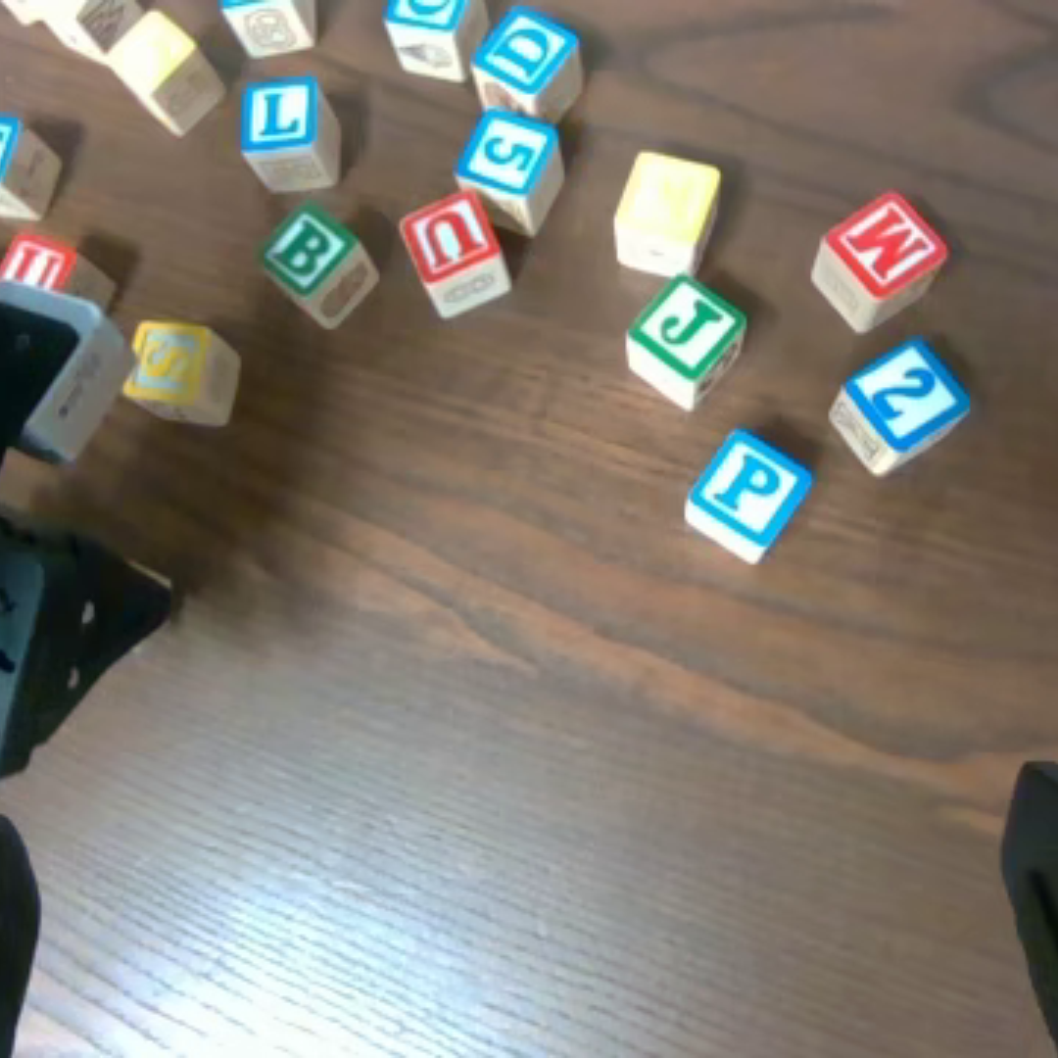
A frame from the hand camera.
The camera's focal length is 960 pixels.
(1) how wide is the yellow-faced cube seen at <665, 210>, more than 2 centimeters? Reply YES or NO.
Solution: YES.
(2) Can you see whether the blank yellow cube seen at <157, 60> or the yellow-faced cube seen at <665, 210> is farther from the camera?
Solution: The blank yellow cube.
